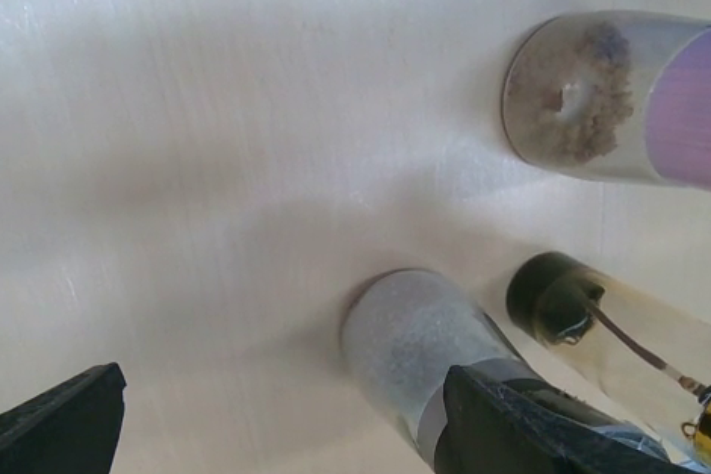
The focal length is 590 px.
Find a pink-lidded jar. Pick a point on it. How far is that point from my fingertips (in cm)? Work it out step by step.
Where the fingertips would meet: at (283, 376), depth ≈ 14.9 cm
Pink-lidded jar: at (616, 94), depth ≈ 19.0 cm
Forward = object depth − fingertip depth = 19.0 − 14.9 = 4.1 cm
Right of the fingertips ≈ 10.6 cm
Down from the fingertips ≈ -8.6 cm
Total distance = √(forward² + right² + down²) = √(4.1² + 10.6² + (-8.6)²) = 14.3 cm
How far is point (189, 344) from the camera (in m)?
0.255
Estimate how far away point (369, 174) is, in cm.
24.4
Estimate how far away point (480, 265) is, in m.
0.273
